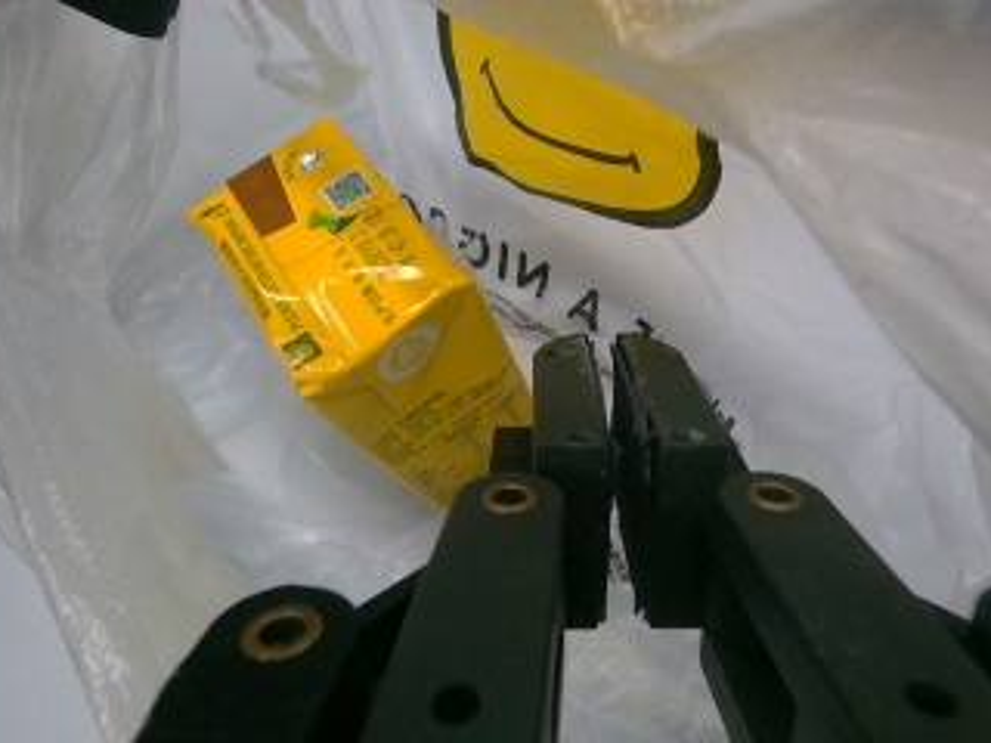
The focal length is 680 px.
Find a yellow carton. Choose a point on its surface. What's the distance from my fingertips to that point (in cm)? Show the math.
Where the fingertips would meet: at (615, 410), depth ≈ 11.2 cm
Yellow carton: at (360, 304), depth ≈ 13.1 cm
Forward = object depth - fingertip depth = 13.1 - 11.2 = 1.9 cm
Right of the fingertips ≈ -4.8 cm
Down from the fingertips ≈ -1.9 cm
Total distance = √(forward² + right² + down²) = √(1.9² + (-4.8)² + (-1.9)²) = 5.5 cm
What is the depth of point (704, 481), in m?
0.078
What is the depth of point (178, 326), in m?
0.276
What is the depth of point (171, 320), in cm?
27.8
